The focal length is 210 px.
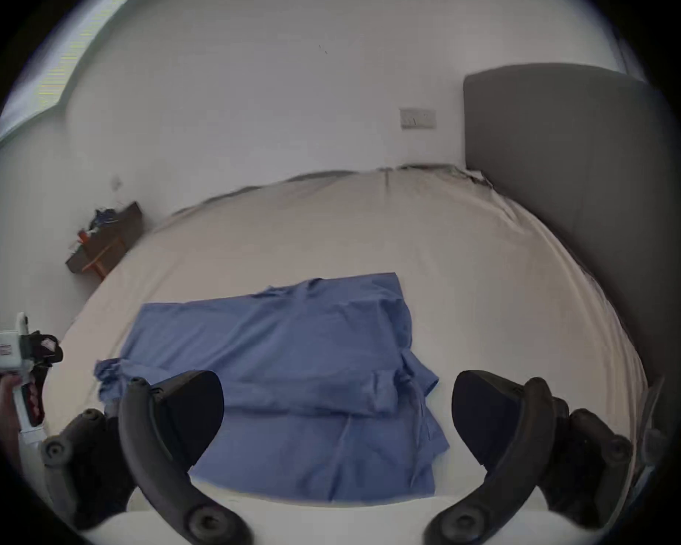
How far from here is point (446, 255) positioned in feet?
1.313

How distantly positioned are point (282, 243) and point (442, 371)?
458 millimetres

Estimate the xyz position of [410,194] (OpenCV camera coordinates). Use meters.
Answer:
(0.239, -0.266, 0.663)

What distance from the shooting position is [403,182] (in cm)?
77.6

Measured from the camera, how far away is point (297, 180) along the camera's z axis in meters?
1.008

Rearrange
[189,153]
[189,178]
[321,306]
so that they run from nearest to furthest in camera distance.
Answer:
[321,306], [189,153], [189,178]

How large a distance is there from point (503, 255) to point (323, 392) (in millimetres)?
447

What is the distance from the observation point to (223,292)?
41.4 cm

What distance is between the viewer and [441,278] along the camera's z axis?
1.168 feet

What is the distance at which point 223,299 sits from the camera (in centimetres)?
39.3

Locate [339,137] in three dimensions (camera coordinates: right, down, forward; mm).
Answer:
(0, -659, 888)

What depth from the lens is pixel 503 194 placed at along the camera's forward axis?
24.11 inches

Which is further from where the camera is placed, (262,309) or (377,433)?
(262,309)

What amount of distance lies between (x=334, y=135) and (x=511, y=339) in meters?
1.042

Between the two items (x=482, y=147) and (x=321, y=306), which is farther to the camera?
(x=482, y=147)

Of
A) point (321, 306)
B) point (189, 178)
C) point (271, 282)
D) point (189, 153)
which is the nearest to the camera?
point (321, 306)

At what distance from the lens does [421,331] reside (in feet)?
0.933

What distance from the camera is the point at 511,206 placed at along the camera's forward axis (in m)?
0.534

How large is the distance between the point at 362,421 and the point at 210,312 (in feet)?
1.145

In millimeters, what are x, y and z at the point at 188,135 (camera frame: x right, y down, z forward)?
(-862, -794, 819)

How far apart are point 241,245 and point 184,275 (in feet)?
0.637

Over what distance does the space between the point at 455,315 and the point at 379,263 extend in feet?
0.584
